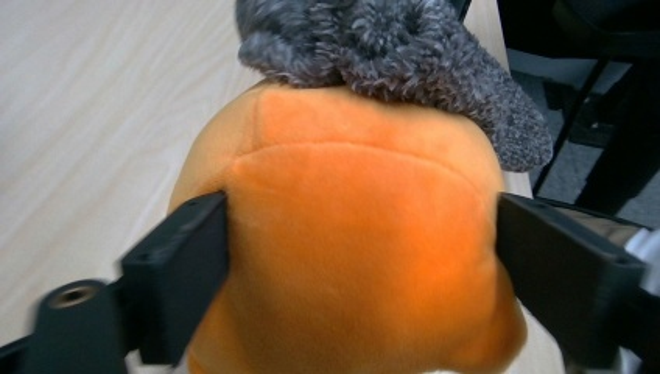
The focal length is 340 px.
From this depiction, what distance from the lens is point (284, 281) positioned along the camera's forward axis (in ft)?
0.273

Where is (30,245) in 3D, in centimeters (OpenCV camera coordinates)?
(-16.3, 3.2, 18.2)

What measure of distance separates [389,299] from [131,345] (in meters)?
0.054

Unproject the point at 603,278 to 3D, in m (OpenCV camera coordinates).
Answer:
(0.050, 0.017, 0.062)

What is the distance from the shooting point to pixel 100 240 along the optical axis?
0.607ft

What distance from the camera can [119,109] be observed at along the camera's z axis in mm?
246

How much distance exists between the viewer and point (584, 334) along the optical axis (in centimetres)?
6.5

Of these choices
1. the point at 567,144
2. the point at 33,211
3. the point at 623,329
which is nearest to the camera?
the point at 623,329

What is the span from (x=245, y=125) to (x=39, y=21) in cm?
36.1

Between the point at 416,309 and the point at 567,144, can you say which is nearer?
the point at 416,309

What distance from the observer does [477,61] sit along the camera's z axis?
9.5cm

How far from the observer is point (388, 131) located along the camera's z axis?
84mm

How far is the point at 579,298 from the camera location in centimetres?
6.7

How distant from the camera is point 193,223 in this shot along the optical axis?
0.236 ft

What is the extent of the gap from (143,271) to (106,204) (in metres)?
0.173

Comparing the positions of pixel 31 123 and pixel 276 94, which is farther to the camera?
pixel 31 123

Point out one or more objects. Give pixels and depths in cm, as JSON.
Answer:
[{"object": "round orange plush ball", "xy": [358, 234], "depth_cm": 8.1}]

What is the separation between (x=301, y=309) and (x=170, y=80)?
248mm
